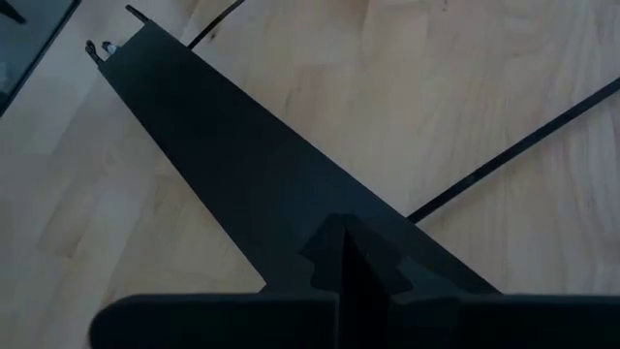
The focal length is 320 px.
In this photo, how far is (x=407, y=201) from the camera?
151mm

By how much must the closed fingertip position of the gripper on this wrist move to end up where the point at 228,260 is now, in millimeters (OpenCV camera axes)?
(-56, 27, 61)

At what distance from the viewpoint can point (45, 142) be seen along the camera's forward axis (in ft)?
0.883

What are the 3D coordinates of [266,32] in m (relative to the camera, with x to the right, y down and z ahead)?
(-0.035, -0.111, 0.242)

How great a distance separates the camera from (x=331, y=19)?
225 mm

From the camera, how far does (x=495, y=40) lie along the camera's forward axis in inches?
6.70

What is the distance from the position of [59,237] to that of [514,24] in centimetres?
32.1

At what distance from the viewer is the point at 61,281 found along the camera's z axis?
0.202 m

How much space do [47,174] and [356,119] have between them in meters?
0.253

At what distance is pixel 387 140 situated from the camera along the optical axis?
0.557 feet

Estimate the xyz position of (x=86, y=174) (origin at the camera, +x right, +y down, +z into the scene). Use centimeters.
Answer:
(-17.2, -0.1, 23.7)

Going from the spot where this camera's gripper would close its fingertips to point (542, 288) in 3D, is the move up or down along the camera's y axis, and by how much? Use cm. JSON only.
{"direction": "down", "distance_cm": 2.5}

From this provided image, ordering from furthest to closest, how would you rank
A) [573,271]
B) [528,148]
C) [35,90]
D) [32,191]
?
[35,90], [32,191], [528,148], [573,271]

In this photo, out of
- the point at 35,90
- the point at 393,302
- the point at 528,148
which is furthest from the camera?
the point at 35,90

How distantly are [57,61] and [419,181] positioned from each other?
373mm

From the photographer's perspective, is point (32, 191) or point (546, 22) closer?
point (546, 22)

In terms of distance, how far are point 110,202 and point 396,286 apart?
0.222 meters

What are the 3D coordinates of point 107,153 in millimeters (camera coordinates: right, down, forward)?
(-158, -17, 240)

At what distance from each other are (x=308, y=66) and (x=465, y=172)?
0.123 m

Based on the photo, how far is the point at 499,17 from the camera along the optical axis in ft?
0.580

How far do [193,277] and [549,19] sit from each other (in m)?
0.238

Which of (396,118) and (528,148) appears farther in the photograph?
(396,118)

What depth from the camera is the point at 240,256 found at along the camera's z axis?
0.169 m

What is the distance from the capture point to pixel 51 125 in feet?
0.903

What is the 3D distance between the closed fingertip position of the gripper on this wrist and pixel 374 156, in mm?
70

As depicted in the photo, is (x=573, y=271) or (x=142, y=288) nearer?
(x=573, y=271)

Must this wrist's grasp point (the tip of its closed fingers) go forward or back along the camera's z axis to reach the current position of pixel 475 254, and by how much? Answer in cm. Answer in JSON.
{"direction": "forward", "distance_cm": 2.3}
